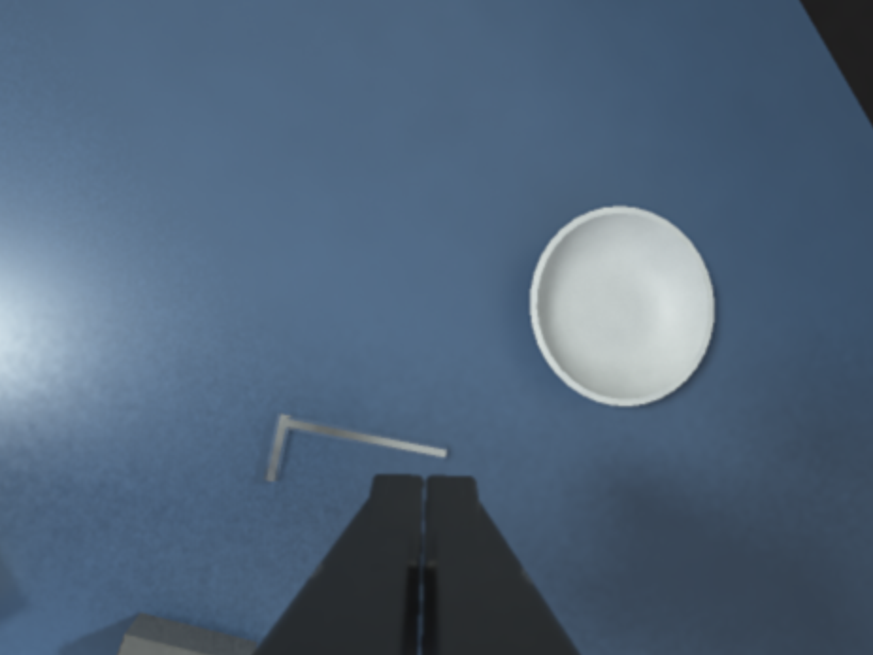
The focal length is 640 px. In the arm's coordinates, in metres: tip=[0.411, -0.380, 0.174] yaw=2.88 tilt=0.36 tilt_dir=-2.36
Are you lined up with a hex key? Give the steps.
Hex key: pixel (340, 435)
Spot straight below the gripper: (359, 446)
Error right in the image ≈ -0.010 m
Error up in the image ≈ 0.006 m
Image right, in the arm's axes = (cos(yaw), sin(yaw)) = (cos(2.88), sin(2.88)) = (-0.966, 0.259)
Image up, in the arm's axes = (-sin(yaw), cos(yaw)) = (-0.259, -0.966)
Move = error right × image right + error up × image up = -0.010 × (-0.966, 0.259) + 0.006 × (-0.259, -0.966) = (0.008, -0.008) m
Goal = tip + move = (0.411, -0.380) + (0.008, -0.008) = (0.419, -0.388) m
Length of the move = √(0.008² + (-0.008)²) = 0.011 m
Lined up (within 0.02 m)? 0.011 < 0.02, so yes
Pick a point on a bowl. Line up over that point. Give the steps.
Bowl: pixel (623, 306)
Spot straight below the gripper: (359, 446)
Error right in the image ≈ 0.127 m
Error up in the image ≈ 0.070 m
Image right, in the arm's axes = (cos(yaw), sin(yaw)) = (cos(2.88), sin(2.88)) = (-0.966, 0.259)
Image up, in the arm's axes = (-sin(yaw), cos(yaw)) = (-0.259, -0.966)
Move = error right × image right + error up × image up = 0.127 × (-0.966, 0.259) + 0.070 × (-0.259, -0.966) = (-0.141, -0.035) m
Goal = tip + move = (0.411, -0.380) + (-0.141, -0.035) = (0.270, -0.415) m
Length of the move = √((-0.141)² + (-0.035)²) = 0.145 m
Lined up to begin with (within 0.02 m)? 0.145 ≥ 0.02, so no
